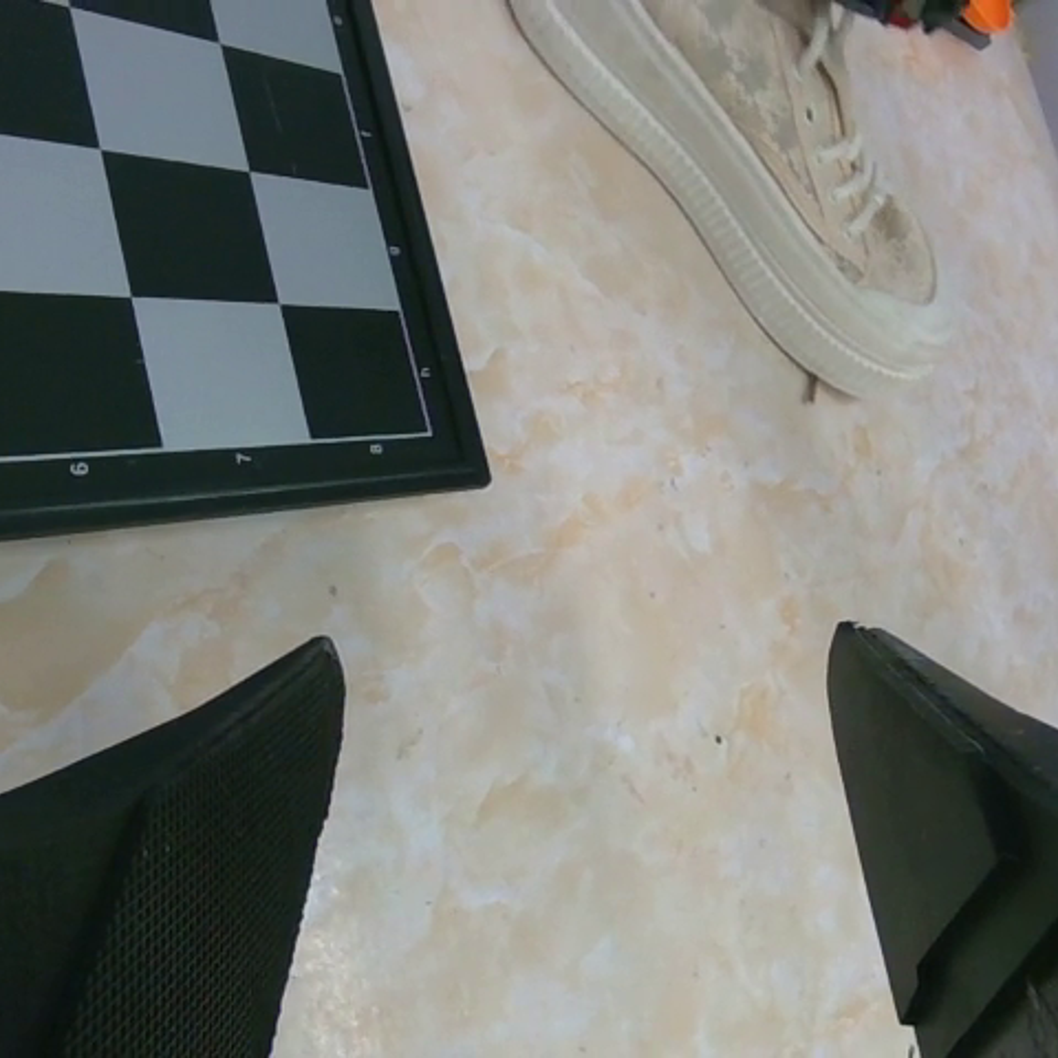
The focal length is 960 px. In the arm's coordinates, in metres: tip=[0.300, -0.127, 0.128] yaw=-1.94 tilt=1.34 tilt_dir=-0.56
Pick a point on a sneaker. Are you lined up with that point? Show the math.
Sneaker: pixel (708, 78)
Where the gripper would land if it went straight down: (294, 751)
Gap right in the picture ≈ 0.105 m
Gap up in the picture ≈ 0.253 m
Picture right, in the arm's axes = (cos(yaw), sin(yaw)) = (cos(-1.94), sin(-1.94)) = (-0.361, -0.933)
Picture up, in the arm's axes = (-sin(yaw), cos(yaw)) = (0.933, -0.361)
Move = gap right × picture right + gap up × picture up = 0.105 × (-0.361, -0.933) + 0.253 × (0.933, -0.361) = (0.198, -0.189) m
New position = tip + move = (0.300, -0.127) + (0.198, -0.189) = (0.498, -0.316) m
Length of the move = √(0.198² + (-0.189)²) = 0.274 m
Lined up (within 0.02 m)? 0.274 ≥ 0.02, so no
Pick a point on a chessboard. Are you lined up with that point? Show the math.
Chessboard: pixel (47, 298)
Where the gripper would land if it went straight down: (294, 751)
Gap right in the picture ≈ -0.077 m
Gap up in the picture ≈ 0.081 m
Picture right, in the arm's axes = (cos(yaw), sin(yaw)) = (cos(-1.94), sin(-1.94)) = (-0.361, -0.933)
Picture up, in the arm's axes = (-sin(yaw), cos(yaw)) = (0.933, -0.361)
Move = gap right × picture right + gap up × picture up = -0.077 × (-0.361, -0.933) + 0.081 × (0.933, -0.361) = (0.103, 0.043) m
New position = tip + move = (0.300, -0.127) + (0.103, 0.043) = (0.403, -0.084) m
Length of the move = √(0.103² + 0.043²) = 0.112 m
Lined up (within 0.02 m)? 0.112 ≥ 0.02, so no
